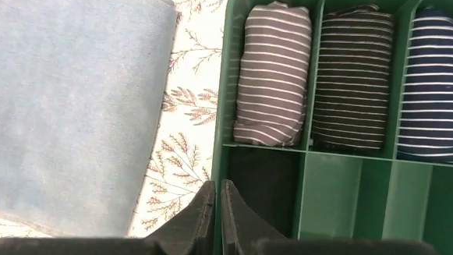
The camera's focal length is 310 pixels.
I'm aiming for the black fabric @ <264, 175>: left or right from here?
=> From what I can see, right.
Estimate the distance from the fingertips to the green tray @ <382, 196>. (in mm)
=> Estimated at 140 millimeters.
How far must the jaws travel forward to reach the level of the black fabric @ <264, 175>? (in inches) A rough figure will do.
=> Around 3 inches forward.
